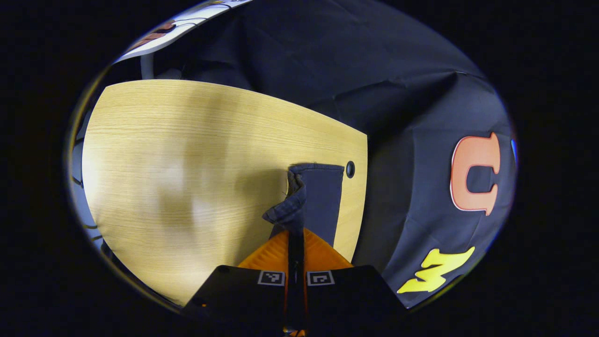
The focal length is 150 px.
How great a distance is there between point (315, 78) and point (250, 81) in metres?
0.327

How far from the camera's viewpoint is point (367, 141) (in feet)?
1.728

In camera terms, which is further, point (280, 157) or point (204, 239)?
point (280, 157)

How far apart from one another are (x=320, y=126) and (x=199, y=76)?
2.205 ft

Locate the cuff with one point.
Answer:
(288,210)

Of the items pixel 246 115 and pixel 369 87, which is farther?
pixel 369 87

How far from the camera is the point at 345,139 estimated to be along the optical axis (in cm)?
41.3

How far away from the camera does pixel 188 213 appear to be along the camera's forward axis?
0.161 meters

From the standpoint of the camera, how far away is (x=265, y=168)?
0.244 m

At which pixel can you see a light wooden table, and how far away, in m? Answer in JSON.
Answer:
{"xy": [187, 154], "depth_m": 0.159}

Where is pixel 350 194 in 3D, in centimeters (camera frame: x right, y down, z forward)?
(16.8, 8.6, 45.8)

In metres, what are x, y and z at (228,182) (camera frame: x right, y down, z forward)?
(-0.103, 0.019, 0.204)

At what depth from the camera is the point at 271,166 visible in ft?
0.830

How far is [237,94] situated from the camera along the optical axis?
0.197 metres

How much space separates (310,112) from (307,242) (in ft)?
0.958

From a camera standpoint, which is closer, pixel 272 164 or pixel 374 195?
pixel 272 164

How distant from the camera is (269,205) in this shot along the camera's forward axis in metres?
0.254

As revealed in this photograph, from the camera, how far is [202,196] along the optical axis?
6.95 inches

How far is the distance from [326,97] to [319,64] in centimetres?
17.7
